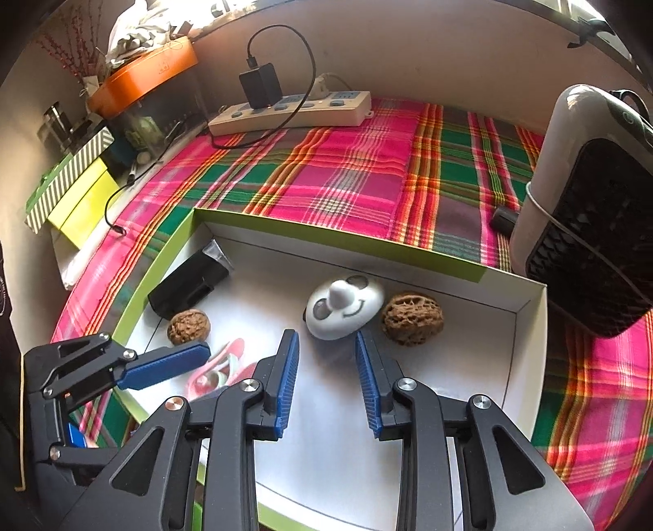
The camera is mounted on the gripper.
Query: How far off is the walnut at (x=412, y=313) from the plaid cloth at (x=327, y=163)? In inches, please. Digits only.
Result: 7.0
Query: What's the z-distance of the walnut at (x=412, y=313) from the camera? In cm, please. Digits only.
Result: 10.9
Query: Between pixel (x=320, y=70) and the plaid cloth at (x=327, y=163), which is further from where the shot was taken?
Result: pixel (x=320, y=70)
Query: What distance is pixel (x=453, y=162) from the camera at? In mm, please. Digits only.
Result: 205
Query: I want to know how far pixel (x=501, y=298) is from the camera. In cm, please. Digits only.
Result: 11.5
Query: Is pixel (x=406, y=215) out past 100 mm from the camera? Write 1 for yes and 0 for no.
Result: 1
